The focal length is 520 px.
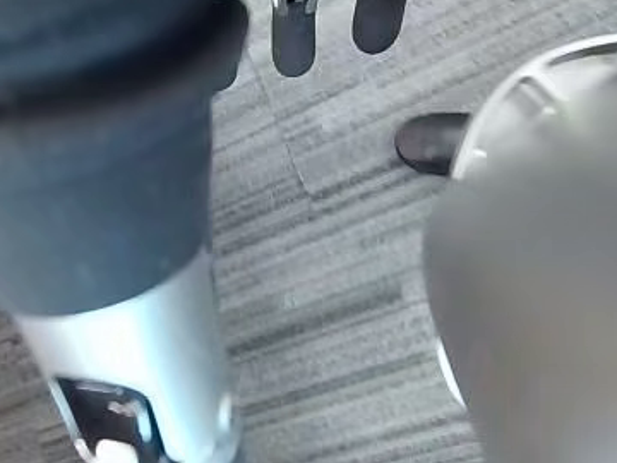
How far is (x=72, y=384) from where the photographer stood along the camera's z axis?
0.199ft

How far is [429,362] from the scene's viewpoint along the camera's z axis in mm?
602

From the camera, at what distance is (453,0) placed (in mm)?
590

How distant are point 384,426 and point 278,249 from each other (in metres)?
0.220

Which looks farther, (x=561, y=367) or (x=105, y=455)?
(x=561, y=367)

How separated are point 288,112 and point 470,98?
0.635 ft

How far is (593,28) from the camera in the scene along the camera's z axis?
57.2 centimetres

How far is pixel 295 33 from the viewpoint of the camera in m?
0.193

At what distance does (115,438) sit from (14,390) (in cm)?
76.7

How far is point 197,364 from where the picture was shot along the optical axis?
65 millimetres

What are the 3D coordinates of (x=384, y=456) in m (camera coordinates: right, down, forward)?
(0.077, 0.240, 0.609)

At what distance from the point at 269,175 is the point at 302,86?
4.44 inches

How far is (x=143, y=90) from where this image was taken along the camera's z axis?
1.55 inches

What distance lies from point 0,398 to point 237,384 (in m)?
0.365

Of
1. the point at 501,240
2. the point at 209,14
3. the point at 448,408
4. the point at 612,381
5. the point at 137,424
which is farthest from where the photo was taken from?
the point at 448,408

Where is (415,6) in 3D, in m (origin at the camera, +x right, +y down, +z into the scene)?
(0.117, -0.252, 0.597)

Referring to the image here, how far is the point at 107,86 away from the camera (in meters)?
0.038

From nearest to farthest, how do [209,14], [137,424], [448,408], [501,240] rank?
[209,14], [137,424], [501,240], [448,408]

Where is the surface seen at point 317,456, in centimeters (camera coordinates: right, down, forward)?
(0.7, 25.2, 62.1)

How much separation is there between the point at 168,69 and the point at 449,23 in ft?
2.008

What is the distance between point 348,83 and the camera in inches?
24.01

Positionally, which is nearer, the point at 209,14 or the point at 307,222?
the point at 209,14

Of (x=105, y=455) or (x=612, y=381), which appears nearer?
(x=105, y=455)
